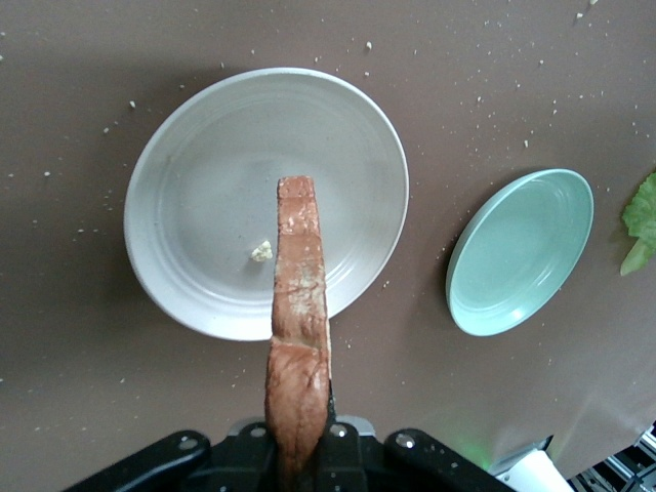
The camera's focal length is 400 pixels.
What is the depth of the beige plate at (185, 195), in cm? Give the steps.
True size ≈ 19.8 cm
Opposite edges: (127, 249), (404, 154)
Apparent size = √((404 - 127)² + (249 - 154)²) = 293 px
Distance from the camera = focal length · true size / apparent size = 400 · 19.8 / 293 = 27.0 cm
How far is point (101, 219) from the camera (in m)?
0.247
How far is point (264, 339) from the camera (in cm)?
35.2
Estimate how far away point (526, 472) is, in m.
0.776
